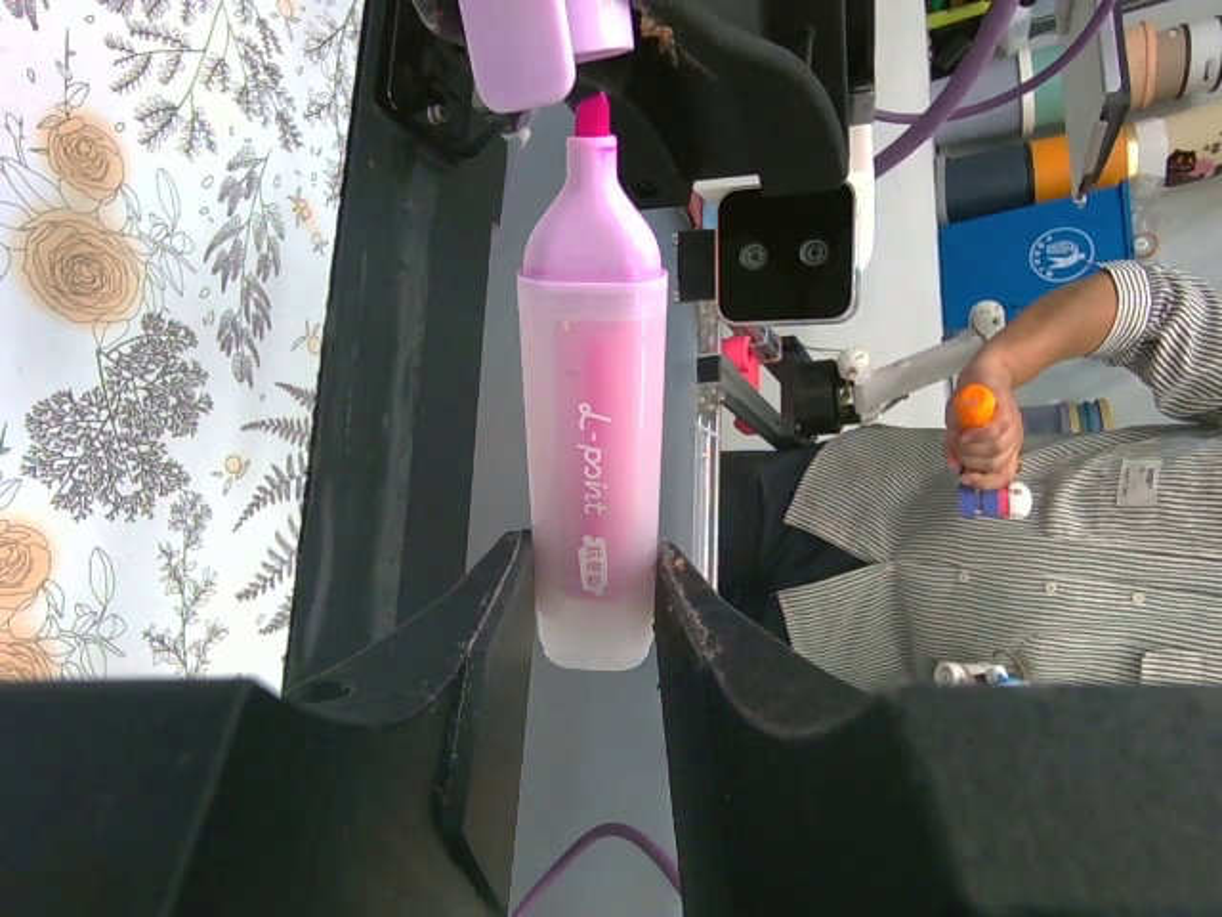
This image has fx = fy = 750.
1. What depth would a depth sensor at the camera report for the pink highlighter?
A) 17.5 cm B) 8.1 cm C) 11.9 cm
C
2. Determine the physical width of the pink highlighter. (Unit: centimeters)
2.3 cm
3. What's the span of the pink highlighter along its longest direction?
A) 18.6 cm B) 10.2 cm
B
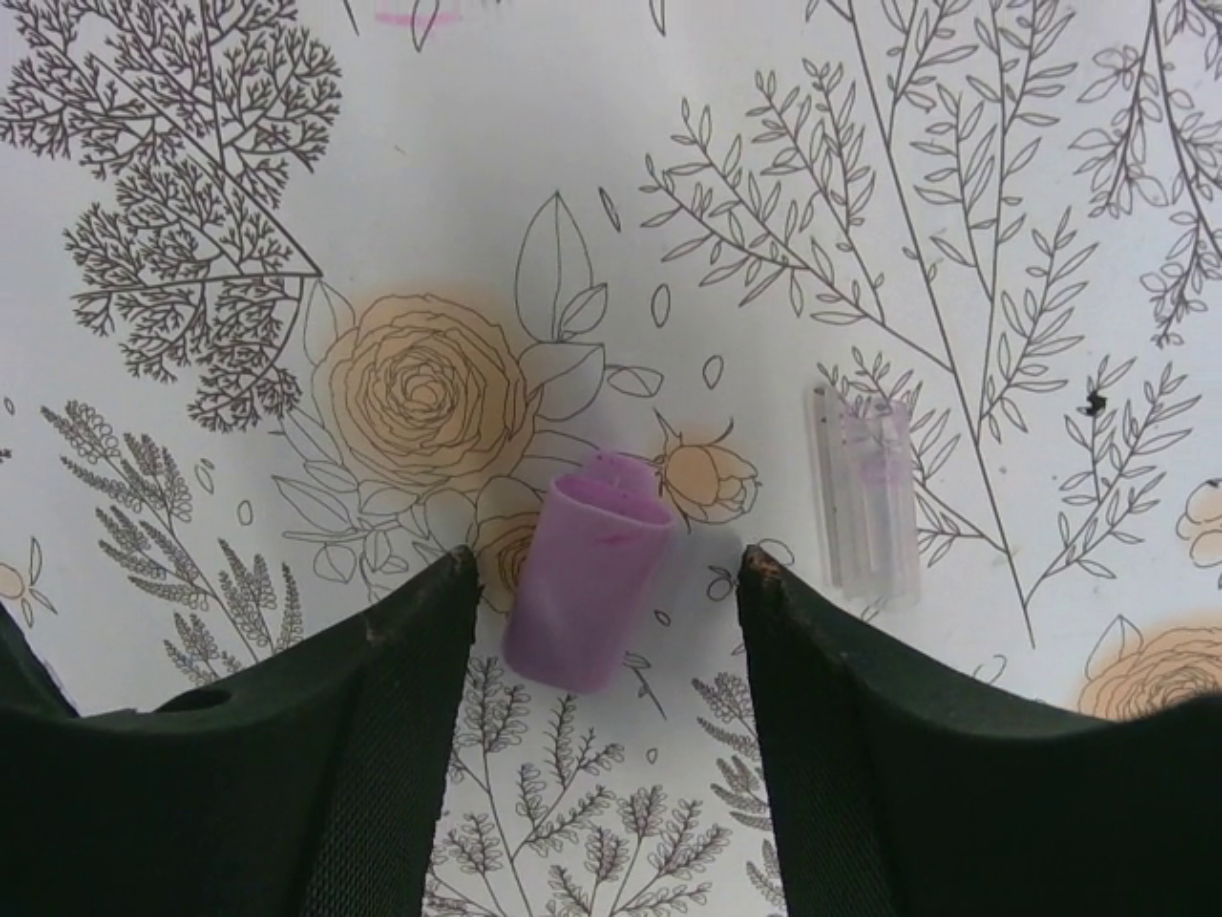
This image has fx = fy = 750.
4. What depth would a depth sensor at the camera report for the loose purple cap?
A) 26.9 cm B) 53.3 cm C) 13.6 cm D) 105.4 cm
C
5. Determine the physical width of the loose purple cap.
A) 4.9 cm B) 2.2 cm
B
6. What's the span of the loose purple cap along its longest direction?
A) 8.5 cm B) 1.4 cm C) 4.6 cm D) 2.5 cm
C
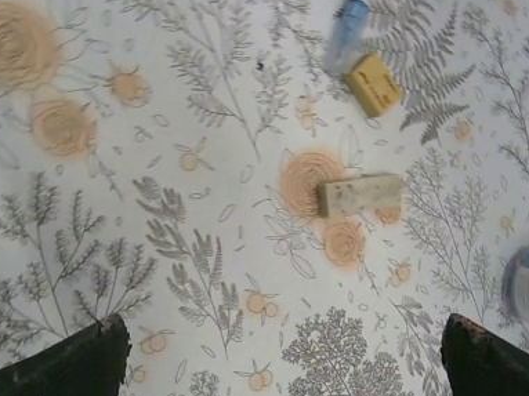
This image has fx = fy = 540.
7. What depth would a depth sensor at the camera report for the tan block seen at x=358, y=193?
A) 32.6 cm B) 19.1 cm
A
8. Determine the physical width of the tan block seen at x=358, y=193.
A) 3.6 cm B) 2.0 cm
B
